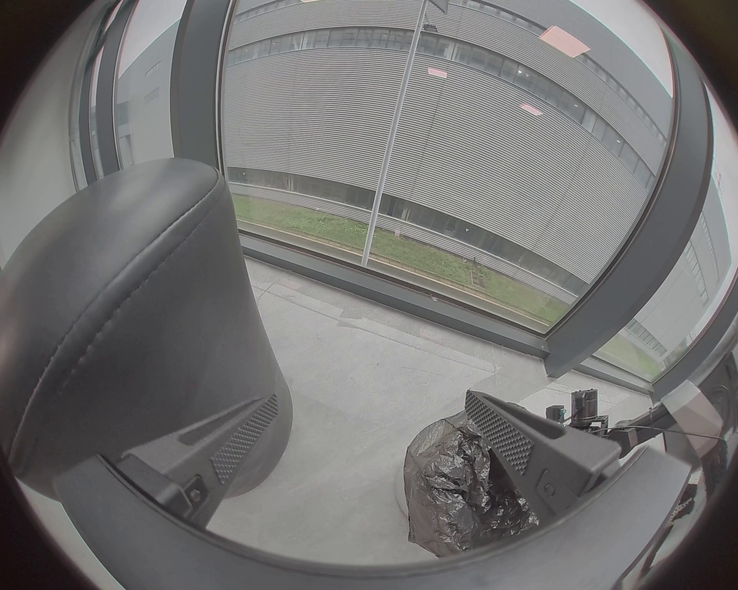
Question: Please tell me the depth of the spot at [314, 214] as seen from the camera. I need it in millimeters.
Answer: Approx. 610 millimeters

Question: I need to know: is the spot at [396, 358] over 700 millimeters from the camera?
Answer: Nope

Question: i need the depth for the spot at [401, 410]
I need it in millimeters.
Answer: Approx. 434 millimeters

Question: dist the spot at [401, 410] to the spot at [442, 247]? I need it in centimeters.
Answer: Approx. 45.9 centimeters

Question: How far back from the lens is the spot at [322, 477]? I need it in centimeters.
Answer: Approx. 30.3 centimeters

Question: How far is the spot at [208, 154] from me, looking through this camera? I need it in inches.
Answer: Approx. 19.2 inches

